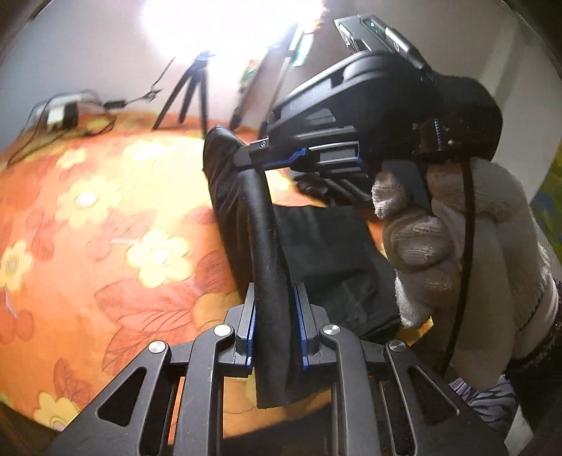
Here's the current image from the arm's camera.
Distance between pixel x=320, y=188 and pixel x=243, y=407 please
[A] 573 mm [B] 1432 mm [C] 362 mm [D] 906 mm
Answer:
[C] 362 mm
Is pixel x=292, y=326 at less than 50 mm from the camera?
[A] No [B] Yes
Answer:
[A] No
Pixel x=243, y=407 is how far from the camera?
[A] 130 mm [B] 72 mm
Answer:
[A] 130 mm
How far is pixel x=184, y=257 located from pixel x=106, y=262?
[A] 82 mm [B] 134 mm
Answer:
[A] 82 mm
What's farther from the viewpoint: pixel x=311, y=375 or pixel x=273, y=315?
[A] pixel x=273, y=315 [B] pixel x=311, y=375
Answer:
[A] pixel x=273, y=315
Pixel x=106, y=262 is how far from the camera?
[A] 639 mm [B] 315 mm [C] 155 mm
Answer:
[C] 155 mm
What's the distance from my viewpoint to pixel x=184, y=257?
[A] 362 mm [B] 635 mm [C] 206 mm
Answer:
[C] 206 mm
